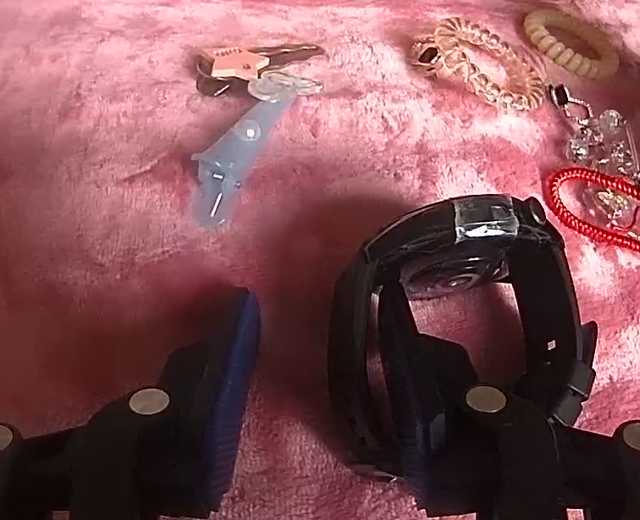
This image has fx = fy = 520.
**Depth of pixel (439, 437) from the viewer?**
7.5 cm.

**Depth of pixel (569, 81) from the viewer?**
21.3 cm.

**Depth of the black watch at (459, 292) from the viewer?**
14.0 cm.

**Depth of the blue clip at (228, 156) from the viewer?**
14.2 cm.

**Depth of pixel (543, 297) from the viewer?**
12.1 cm.

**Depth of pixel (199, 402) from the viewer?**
8.0 cm.

